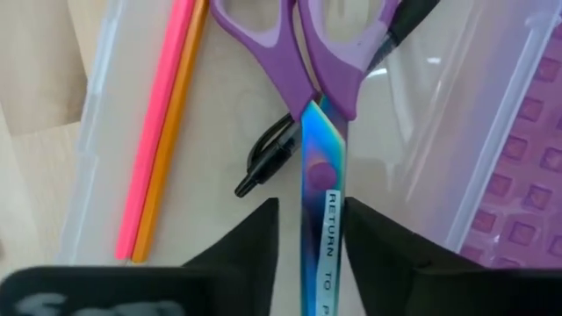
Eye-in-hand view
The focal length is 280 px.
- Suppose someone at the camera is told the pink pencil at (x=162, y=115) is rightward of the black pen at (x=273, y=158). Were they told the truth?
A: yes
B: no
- B
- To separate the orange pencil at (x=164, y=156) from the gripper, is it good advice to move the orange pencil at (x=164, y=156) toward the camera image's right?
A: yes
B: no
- B
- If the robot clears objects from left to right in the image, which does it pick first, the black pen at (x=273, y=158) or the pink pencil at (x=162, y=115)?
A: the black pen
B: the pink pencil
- B
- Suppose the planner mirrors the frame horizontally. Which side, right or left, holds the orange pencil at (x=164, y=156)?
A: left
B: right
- B
